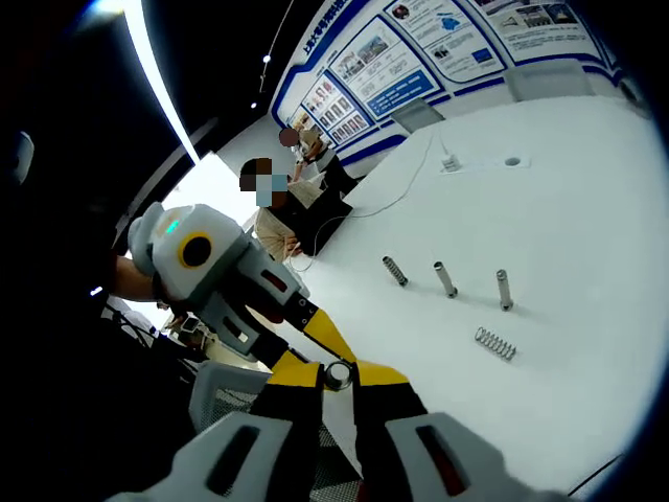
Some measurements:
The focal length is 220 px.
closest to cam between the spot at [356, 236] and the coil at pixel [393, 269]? The coil at pixel [393, 269]
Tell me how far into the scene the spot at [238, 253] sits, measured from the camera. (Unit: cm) Around 16.5 centimetres
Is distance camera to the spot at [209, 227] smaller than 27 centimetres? Yes
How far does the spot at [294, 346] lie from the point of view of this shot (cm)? Around 41.1 centimetres
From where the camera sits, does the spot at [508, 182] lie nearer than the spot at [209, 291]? No
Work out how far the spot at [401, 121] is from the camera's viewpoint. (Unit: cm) Around 128.9 centimetres
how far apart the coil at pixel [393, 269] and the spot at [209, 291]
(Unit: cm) Around 24.9 centimetres
